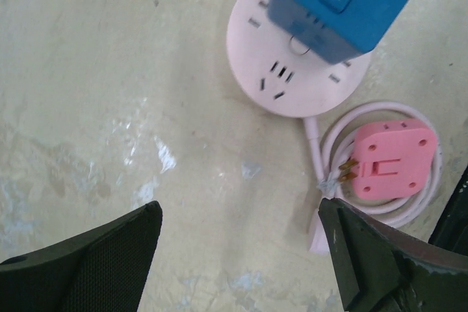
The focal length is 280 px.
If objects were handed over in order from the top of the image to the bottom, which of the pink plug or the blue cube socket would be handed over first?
the blue cube socket

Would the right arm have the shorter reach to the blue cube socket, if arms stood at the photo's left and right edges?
yes

